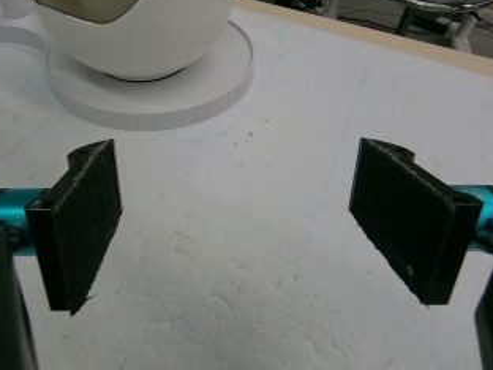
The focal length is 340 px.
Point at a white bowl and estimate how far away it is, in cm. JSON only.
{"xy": [143, 46], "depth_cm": 20.6}
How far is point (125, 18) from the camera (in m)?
0.19
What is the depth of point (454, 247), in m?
0.07
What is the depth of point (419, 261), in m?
0.08
